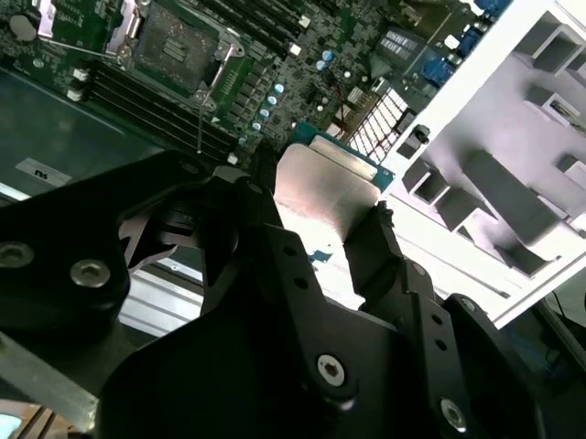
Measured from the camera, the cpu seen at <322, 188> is 14.1 centimeters away.
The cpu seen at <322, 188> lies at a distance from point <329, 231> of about 2.1 centimeters.
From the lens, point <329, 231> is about 15.2 centimeters away.
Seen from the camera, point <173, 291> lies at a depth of 49.7 centimeters.
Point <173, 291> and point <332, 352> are 47.0 centimeters apart.
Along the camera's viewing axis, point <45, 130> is 31.3 centimeters out.
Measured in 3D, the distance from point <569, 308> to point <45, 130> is 185.3 centimeters.
